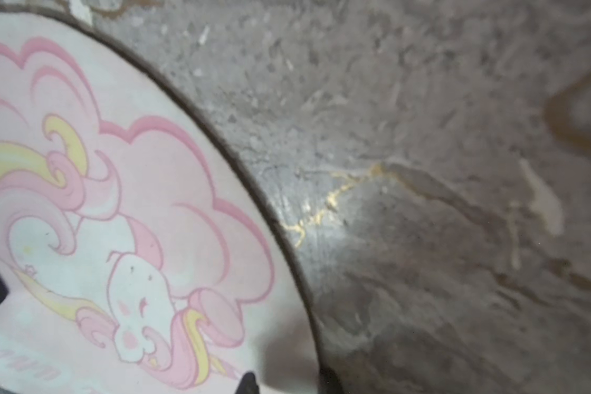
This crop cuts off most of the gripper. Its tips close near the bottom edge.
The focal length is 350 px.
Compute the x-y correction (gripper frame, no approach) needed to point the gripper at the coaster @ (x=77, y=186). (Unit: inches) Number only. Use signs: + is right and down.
[-2.8, -1.5]
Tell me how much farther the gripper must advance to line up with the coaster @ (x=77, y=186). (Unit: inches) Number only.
1.5
